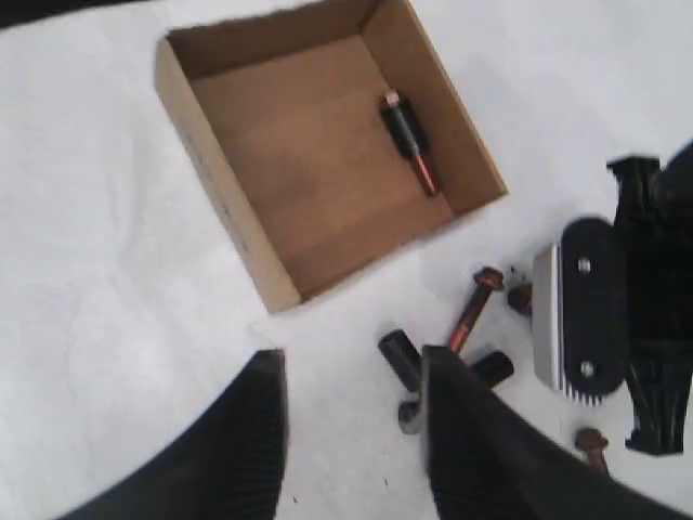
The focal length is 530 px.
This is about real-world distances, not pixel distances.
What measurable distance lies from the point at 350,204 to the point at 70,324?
165 millimetres

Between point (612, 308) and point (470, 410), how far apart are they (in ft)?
0.562

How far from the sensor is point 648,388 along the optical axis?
226 mm

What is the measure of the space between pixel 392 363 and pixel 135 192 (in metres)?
0.171

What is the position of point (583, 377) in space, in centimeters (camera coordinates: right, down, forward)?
(9.7, 5.8, 22.2)

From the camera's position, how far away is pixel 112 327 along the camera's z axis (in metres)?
0.271

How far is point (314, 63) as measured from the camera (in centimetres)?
34.5

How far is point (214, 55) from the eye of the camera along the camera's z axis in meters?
0.297

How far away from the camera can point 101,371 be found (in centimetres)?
26.5

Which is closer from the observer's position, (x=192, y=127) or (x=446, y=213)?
(x=192, y=127)

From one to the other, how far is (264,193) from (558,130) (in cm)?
23.9

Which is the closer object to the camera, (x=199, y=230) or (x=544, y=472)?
(x=544, y=472)

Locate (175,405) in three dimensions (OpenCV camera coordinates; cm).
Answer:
(-8.7, 8.6, 27.3)

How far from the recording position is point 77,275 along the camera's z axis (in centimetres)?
27.1

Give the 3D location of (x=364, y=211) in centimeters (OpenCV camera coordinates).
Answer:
(1.1, -1.6, 33.4)

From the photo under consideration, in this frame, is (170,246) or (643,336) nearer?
(643,336)

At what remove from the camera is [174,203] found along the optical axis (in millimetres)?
296

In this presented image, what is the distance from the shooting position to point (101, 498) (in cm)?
6.6

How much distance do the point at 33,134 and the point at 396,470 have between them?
26.8 centimetres

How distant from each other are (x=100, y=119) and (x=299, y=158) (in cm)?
11.1

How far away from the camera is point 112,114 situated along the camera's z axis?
296 millimetres

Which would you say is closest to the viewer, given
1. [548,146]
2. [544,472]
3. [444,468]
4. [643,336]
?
[544,472]

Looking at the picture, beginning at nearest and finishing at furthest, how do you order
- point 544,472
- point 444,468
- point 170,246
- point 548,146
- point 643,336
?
point 544,472 < point 444,468 < point 643,336 < point 170,246 < point 548,146
